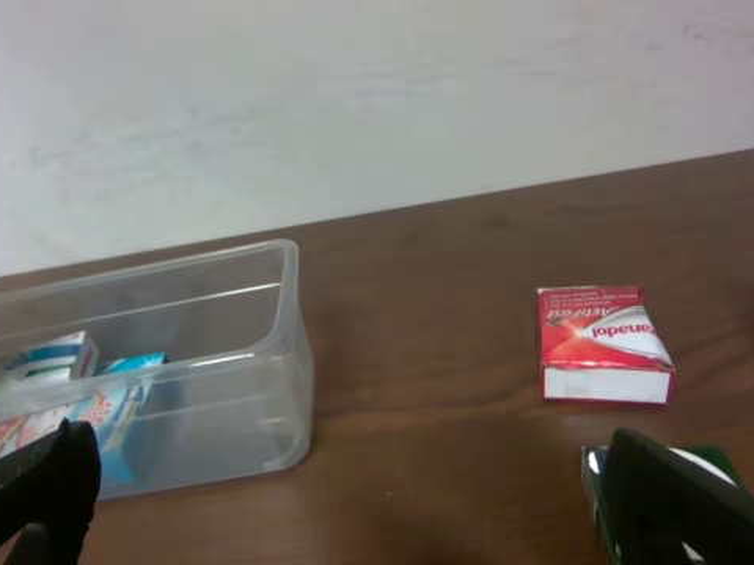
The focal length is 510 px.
fingertip plane to the red-and-white box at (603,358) (cm)	17.8
the red-and-white box lateral side relative to the gripper	right
forward reach from the gripper tips to the container at (203,306) (cm)	25.3
the container at (203,306) lateral side relative to the gripper	left
